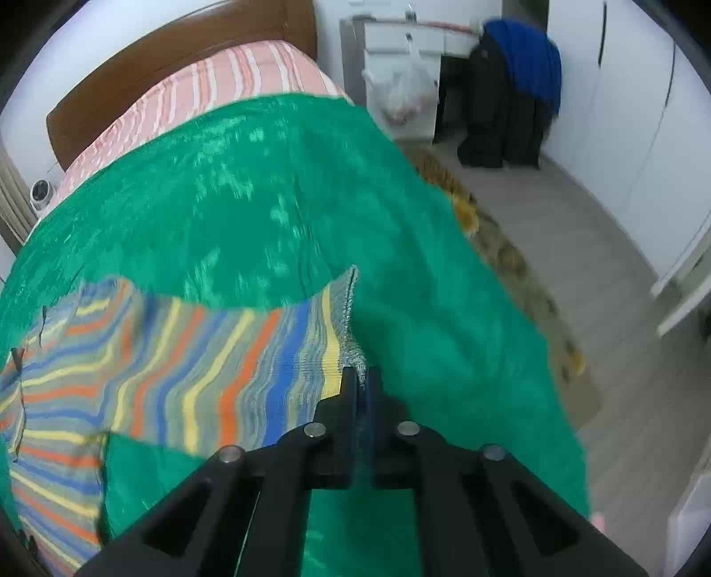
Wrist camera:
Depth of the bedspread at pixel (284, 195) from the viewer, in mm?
278 millimetres
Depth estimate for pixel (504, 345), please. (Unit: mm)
215 millimetres
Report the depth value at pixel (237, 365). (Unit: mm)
171 millimetres
